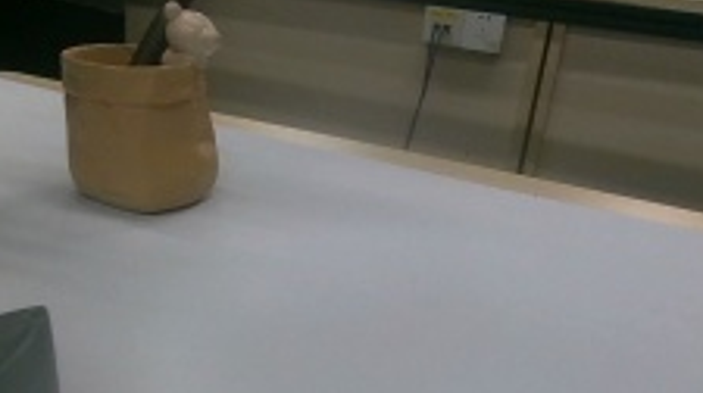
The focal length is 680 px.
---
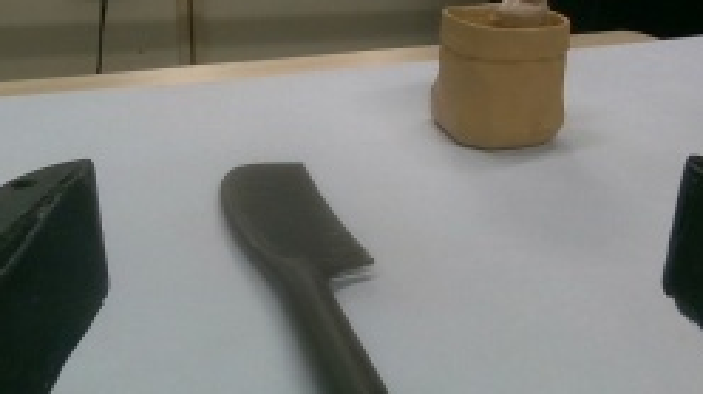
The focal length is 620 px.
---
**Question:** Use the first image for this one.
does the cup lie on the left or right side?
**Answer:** Left.

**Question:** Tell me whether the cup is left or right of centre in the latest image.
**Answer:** Right.

